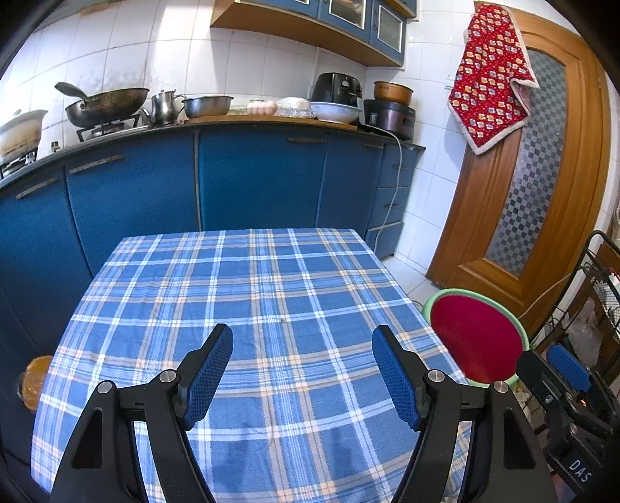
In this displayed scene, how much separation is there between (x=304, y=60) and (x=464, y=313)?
1.424 metres

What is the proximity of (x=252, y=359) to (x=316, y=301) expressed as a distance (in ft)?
0.442

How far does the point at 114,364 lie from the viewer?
0.677 ft

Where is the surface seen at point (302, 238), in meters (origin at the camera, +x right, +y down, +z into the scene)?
(-0.005, -0.056, 0.515)

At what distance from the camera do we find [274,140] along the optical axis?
26.53 inches

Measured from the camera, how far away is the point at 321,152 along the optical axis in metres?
0.809

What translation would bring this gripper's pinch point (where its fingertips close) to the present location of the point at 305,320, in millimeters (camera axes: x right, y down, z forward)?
(2, 42, 187)

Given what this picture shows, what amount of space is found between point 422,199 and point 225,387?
146.9 cm

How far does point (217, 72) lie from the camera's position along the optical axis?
796 millimetres

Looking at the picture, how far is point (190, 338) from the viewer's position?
0.880 ft

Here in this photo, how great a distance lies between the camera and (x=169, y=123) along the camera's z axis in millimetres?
734

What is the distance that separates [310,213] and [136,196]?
2.085ft

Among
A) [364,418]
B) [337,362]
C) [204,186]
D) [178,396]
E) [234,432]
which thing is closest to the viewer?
[178,396]

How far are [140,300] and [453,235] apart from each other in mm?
1414

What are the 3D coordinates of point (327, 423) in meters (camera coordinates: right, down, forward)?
(0.022, 0.158, 0.198)

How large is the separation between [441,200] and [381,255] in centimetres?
53.1

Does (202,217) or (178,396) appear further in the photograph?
(202,217)

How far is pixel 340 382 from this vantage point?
240 mm

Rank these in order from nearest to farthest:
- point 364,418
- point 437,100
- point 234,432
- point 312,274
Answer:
point 234,432 → point 364,418 → point 312,274 → point 437,100

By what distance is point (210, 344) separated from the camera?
91 millimetres

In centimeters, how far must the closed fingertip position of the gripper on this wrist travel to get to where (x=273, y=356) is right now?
15.6

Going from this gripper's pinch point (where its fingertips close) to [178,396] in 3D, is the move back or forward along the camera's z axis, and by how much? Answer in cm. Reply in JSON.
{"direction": "back", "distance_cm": 6.7}

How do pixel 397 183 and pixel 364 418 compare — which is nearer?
pixel 364 418

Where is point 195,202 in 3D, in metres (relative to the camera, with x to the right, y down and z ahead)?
(-0.315, -0.178, 0.625)

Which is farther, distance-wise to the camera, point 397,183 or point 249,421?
point 397,183

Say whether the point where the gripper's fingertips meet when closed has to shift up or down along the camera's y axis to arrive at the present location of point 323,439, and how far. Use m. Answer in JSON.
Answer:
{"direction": "down", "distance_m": 0.133}

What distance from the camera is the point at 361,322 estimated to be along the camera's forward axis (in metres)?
0.321
